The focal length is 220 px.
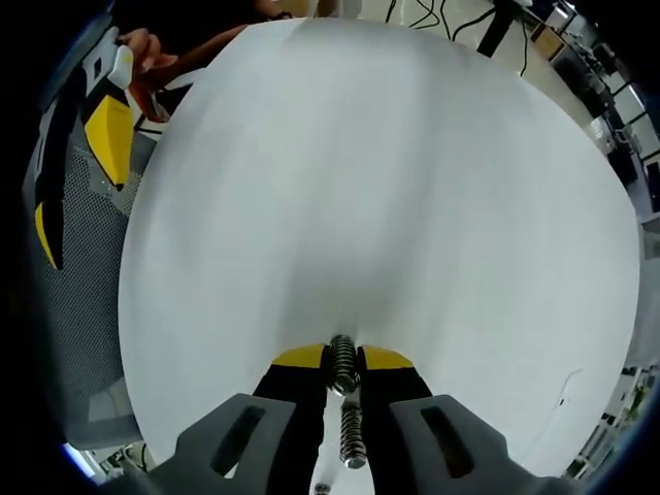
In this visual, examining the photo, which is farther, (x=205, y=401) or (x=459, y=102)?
(x=459, y=102)

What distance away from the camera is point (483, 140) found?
6.01 inches

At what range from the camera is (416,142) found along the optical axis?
15.2 centimetres

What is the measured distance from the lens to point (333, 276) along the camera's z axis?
142mm

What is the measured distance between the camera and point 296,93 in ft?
0.522

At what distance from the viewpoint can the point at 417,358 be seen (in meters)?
0.136

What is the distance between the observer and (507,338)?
0.442 feet

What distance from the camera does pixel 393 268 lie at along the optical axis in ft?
0.467

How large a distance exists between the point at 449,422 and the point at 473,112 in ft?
0.803

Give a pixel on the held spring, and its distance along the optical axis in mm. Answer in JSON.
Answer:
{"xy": [342, 364], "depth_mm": 96}

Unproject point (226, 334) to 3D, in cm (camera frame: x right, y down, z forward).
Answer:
(-8.3, 6.1, 13.9)

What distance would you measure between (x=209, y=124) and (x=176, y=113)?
7.5 centimetres

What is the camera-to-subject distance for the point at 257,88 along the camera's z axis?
0.530 ft

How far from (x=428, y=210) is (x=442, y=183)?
0.028 meters

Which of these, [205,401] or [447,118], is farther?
[447,118]

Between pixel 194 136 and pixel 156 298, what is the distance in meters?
0.157

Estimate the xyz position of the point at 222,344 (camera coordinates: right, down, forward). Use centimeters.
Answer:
(-8.8, 7.0, 13.8)
